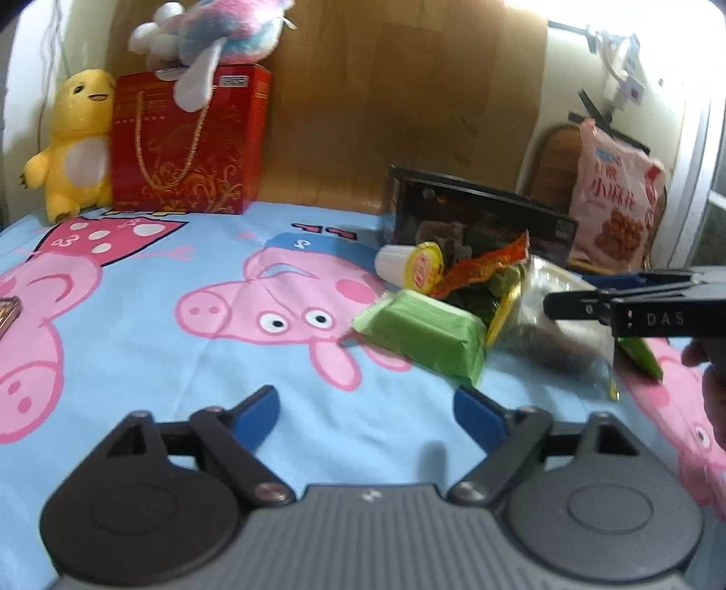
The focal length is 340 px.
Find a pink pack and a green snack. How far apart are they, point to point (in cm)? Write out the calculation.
Pink pack: pixel (618, 187), depth ≈ 39.8 cm
Green snack: pixel (439, 336), depth ≈ 19.0 cm
Difference in the image plane ≈ 40.7 cm
Depth difference = 39.8 - 19.0 = 20.8 cm
Total distance = √(difference in the image plane² + depth difference²) = √(40.7² + 20.8²) = 45.7 cm
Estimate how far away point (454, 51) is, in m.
0.373
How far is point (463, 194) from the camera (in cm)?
28.3
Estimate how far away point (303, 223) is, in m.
0.389
